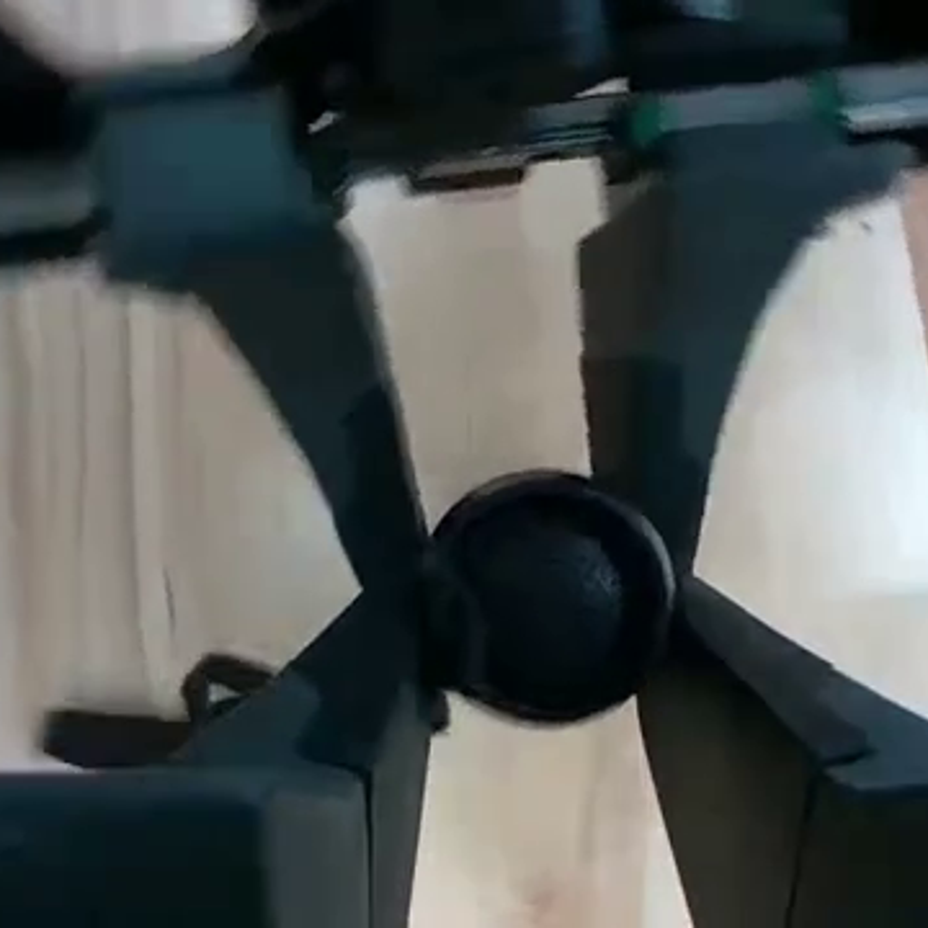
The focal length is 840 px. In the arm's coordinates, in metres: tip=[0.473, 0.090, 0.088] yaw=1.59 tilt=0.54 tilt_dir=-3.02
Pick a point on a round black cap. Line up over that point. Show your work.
Round black cap: pixel (540, 599)
Where the gripper would land: (558, 609)
Offset right in the image ≈ -0.003 m
Offset up in the image ≈ 0.000 m
Image right, in the arm's axes = (cos(yaw), sin(yaw)) = (cos(1.59), sin(1.59)) = (-0.019, 1.000)
Image up, in the arm's axes = (-sin(yaw), cos(yaw)) = (-1.000, -0.019)
Move = offset right × image right + offset up × image up = -0.003 × (-0.019, 1.000) + 0.000 × (-1.000, -0.019) = (0.000, -0.003) m
New position = tip + move = (0.473, 0.090) + (0.000, -0.003) = (0.473, 0.087) m
Distance to move = √(0.000² + (-0.003)²) = 0.003 m
Lined up to begin with (within 0.02 m)? 0.003 < 0.02, so yes
